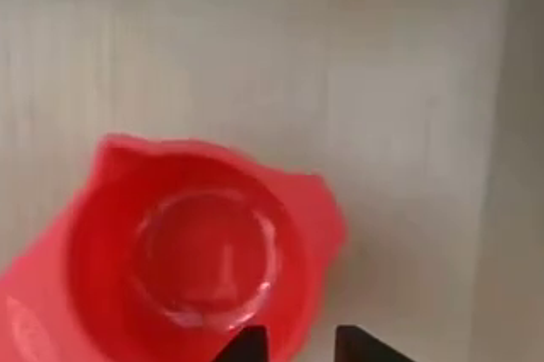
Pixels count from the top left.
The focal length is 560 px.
To slide the red cup toward the centre of the photo, which side of it should I push, right or left? -> left
For a person standing where the camera is and facing the same way, which hand, left or right, is nearer to the red cup? -> left
